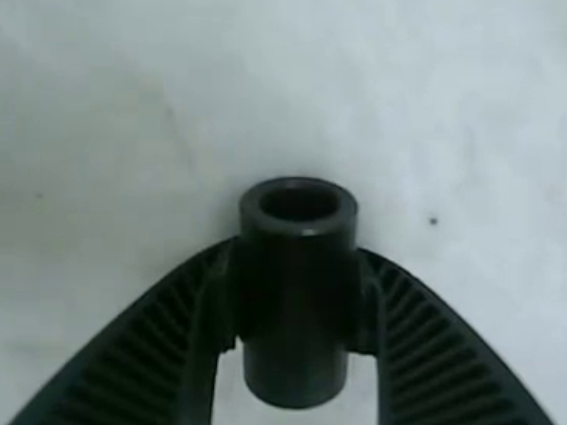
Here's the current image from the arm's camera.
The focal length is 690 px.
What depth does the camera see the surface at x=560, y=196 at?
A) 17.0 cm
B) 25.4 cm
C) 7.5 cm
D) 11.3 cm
D) 11.3 cm

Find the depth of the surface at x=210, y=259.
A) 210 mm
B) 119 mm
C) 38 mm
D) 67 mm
B) 119 mm

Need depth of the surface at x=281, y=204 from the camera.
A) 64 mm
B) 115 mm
B) 115 mm

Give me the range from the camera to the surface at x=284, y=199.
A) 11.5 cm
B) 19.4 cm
A) 11.5 cm

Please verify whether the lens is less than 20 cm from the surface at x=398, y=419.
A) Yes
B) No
A) Yes

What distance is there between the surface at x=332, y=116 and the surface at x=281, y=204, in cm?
1.7 cm.

